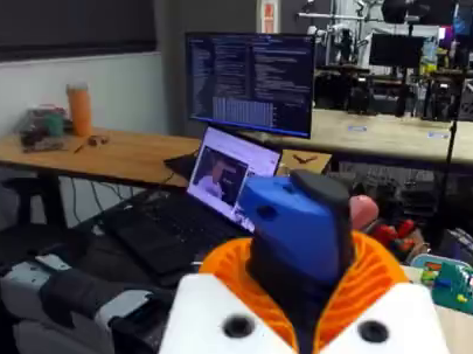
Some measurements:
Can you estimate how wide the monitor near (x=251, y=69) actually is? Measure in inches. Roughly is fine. Probably around 14 inches.
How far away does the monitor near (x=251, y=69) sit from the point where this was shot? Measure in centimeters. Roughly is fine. Roughly 159 centimeters.
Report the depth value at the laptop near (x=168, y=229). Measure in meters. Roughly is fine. About 1.01 meters from the camera.
